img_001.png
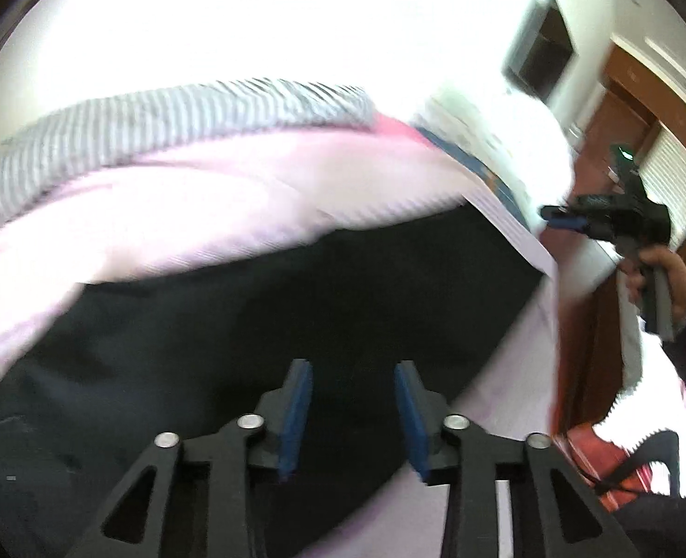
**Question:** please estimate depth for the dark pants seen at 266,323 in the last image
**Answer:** Roughly 215 mm.

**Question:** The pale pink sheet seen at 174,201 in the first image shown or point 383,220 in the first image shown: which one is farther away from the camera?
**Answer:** Probably point 383,220 in the first image shown.

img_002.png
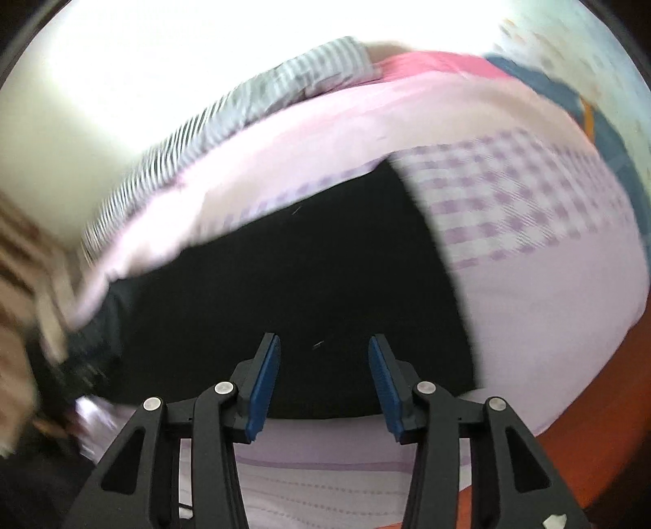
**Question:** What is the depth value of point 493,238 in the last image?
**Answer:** About 145 mm.

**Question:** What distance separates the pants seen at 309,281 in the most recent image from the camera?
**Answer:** The depth is 180 mm.

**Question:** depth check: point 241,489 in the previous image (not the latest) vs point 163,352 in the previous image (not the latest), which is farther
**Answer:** Farther: point 163,352 in the previous image (not the latest)

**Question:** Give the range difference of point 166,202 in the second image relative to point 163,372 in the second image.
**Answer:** Looks like 214 mm.

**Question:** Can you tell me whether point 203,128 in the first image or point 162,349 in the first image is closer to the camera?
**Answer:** Looks like point 162,349 in the first image.

